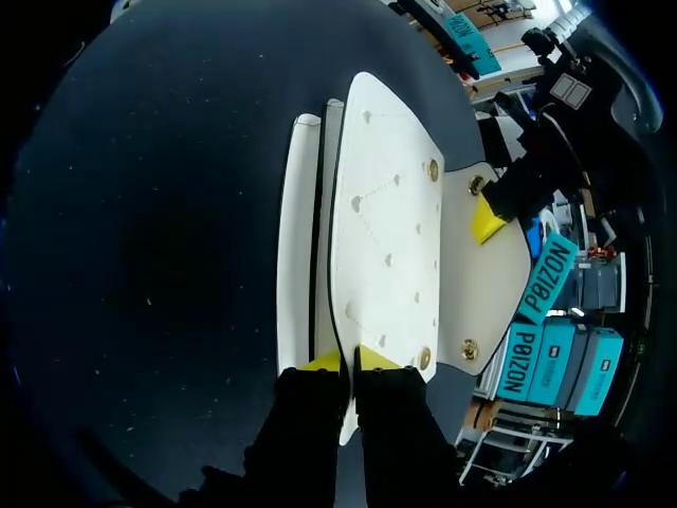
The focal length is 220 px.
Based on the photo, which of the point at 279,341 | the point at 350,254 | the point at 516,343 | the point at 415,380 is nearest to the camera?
the point at 415,380

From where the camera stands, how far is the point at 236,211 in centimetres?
11.1

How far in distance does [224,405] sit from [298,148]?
0.562 ft

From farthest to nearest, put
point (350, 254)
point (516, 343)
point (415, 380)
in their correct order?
1. point (516, 343)
2. point (350, 254)
3. point (415, 380)

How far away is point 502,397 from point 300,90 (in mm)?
1177

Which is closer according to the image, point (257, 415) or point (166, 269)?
point (166, 269)

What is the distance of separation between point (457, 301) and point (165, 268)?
0.687ft

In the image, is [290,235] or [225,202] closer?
[225,202]

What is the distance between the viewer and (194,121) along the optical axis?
8.7cm

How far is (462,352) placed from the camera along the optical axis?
16.4 cm

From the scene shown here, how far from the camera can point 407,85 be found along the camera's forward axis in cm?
23.0

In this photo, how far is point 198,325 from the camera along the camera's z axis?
0.313ft

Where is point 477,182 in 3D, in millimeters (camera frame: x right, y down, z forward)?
(114, -72, 169)

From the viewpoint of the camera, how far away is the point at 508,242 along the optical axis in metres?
0.138

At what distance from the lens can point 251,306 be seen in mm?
116

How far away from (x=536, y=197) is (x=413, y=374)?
5.67 inches

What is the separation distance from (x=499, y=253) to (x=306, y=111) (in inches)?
7.13

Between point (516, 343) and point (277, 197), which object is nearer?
point (277, 197)

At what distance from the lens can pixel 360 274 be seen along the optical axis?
107mm

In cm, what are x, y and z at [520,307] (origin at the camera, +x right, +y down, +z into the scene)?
(67.8, 17.7, 69.2)

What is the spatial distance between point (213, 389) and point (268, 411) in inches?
1.60

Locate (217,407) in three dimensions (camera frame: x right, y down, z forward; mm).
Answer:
(-80, 87, 96)

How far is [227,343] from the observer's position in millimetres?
106
